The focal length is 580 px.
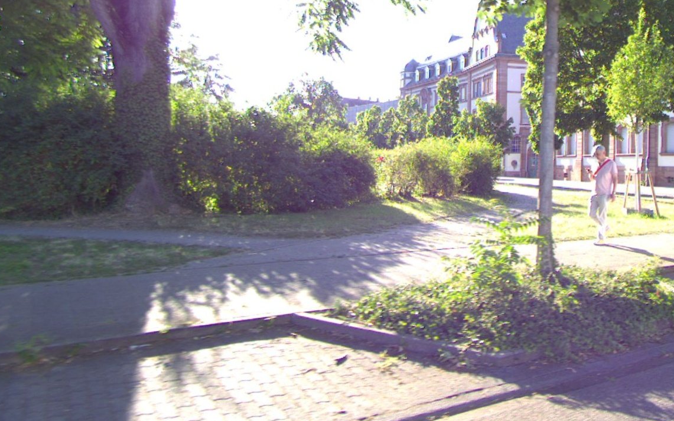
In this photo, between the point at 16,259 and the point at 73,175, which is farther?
the point at 73,175

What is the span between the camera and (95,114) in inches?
466

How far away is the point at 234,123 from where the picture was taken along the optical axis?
43.6 ft

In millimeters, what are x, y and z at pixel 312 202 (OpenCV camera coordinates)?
(-552, -188, 13947)

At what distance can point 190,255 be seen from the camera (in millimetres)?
7847

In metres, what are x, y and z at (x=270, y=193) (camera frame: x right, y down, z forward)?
(-1.41, -0.38, 12.87)

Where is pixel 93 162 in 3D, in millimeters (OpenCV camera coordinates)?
(-4526, -892, 11515)

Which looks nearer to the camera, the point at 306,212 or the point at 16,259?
the point at 16,259

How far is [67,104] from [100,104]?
1.89 feet

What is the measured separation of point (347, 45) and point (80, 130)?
230 inches

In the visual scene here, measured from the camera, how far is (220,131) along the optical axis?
12.4 meters

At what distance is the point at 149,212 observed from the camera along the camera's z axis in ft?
36.5

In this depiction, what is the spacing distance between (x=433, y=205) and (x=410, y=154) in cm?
364

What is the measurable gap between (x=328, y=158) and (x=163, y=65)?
430cm

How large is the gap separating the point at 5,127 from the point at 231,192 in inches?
168

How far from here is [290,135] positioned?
13672 millimetres

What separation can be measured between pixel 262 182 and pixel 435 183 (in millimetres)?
8058

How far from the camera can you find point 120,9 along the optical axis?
11778mm

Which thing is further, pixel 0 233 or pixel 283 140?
pixel 283 140

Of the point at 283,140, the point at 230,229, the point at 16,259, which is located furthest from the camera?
the point at 283,140

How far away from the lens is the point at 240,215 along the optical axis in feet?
36.5

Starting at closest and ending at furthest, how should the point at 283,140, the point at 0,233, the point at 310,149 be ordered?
the point at 0,233
the point at 283,140
the point at 310,149

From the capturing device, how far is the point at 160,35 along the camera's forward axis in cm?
1226
